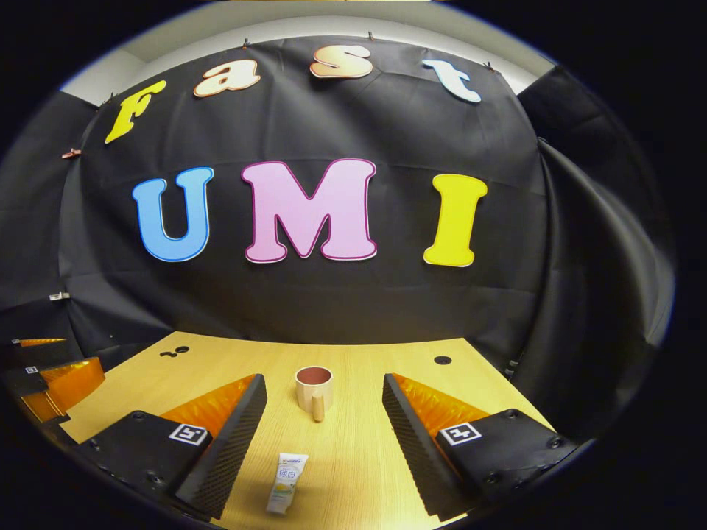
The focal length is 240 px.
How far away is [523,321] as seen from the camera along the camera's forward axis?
0.725 meters

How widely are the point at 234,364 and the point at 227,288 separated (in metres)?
0.258

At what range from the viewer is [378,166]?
56.6 cm

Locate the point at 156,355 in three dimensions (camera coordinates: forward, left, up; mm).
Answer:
(525, 638, -343)

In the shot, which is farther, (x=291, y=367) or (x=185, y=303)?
(x=185, y=303)

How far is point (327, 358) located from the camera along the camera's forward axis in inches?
25.01

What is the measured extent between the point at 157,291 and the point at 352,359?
70.9cm

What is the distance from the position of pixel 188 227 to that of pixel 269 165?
31.0 centimetres

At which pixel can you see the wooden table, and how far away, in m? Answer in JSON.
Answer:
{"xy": [359, 449], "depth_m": 0.290}

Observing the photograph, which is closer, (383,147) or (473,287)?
(383,147)

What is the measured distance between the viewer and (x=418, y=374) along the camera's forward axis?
53.4 cm

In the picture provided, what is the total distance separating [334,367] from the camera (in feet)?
1.916

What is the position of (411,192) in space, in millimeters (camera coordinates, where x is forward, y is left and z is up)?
(590, -157, 216)

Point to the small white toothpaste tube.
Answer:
(286, 483)

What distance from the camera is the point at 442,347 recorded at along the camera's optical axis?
669 millimetres

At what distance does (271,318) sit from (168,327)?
478 mm

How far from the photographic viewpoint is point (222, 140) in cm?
50.4

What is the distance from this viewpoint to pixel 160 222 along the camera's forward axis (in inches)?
21.06
